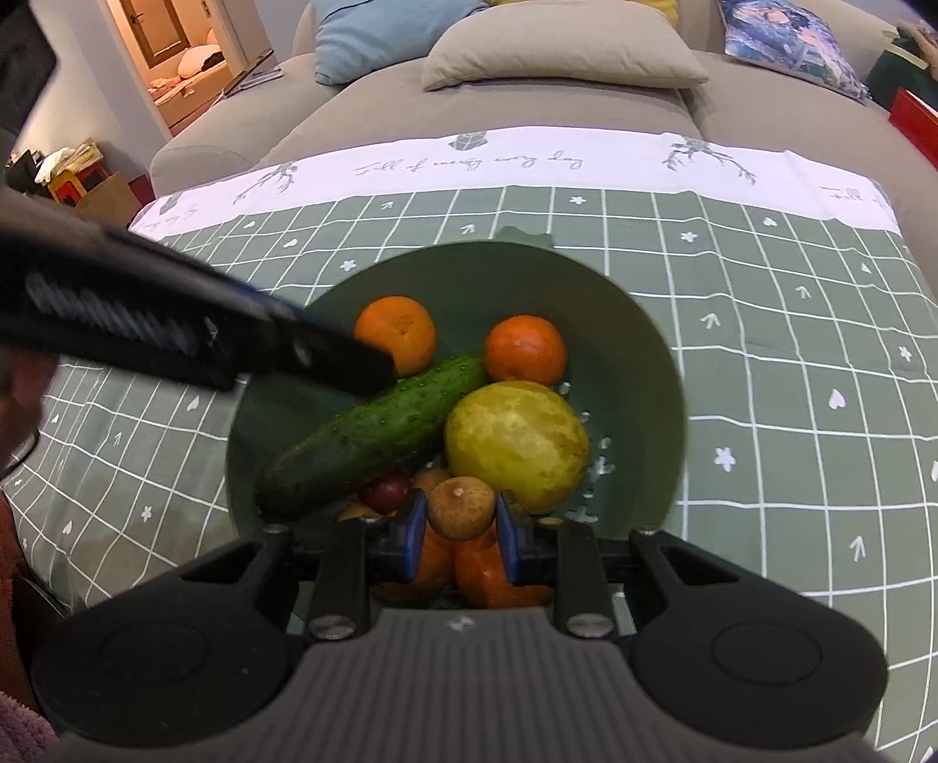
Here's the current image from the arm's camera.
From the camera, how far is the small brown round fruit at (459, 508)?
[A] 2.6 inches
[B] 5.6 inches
B
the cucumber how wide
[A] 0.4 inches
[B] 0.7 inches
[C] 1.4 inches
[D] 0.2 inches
C
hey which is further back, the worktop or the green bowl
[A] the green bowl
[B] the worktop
B
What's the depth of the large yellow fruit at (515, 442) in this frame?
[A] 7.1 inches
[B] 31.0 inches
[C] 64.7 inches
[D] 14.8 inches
A
